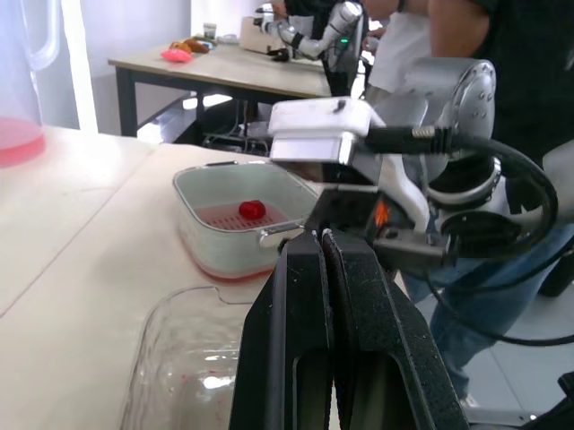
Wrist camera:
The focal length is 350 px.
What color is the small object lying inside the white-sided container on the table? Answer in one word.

Red

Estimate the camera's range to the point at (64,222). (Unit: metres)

0.425

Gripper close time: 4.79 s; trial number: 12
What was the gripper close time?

4.79 s

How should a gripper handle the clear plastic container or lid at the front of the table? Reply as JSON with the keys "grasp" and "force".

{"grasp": "pinch it by the rim", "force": "gentle"}

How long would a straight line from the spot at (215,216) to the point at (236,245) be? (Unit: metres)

0.122

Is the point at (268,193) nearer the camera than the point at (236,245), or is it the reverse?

point at (236,245)

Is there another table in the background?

Yes, there is another table in the background.

